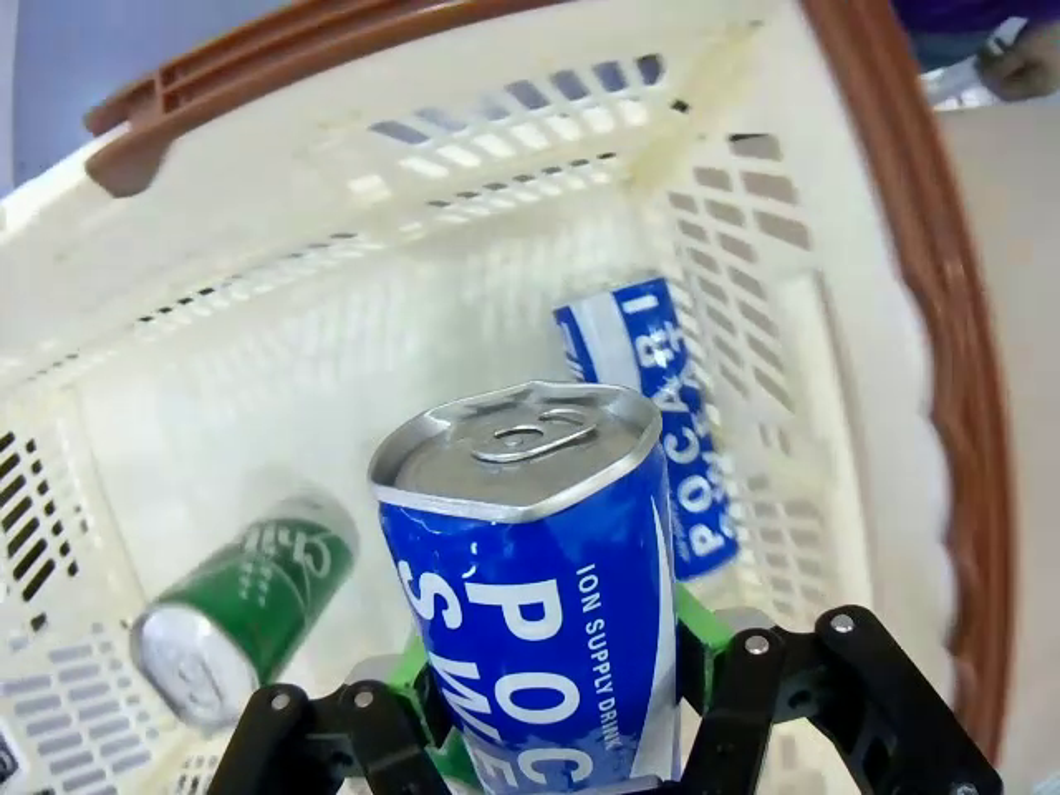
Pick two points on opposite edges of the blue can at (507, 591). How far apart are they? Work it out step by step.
Physical size ~ 4.9 cm
Endpoints: (409, 602), (673, 573)
Size in the image = sqrt((673 - 409)**2 + (602 - 573)**2) = 266 px
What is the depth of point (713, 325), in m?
0.23
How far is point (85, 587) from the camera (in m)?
0.26
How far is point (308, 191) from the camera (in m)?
0.15
